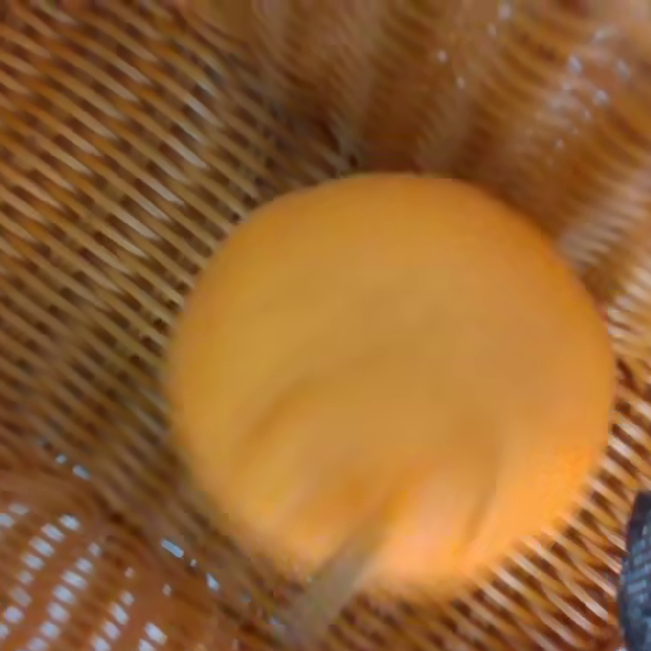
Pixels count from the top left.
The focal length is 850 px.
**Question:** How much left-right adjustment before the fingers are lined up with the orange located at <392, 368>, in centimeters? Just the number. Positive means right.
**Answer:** 2.0

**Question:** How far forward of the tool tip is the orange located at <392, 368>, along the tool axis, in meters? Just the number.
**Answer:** 0.041

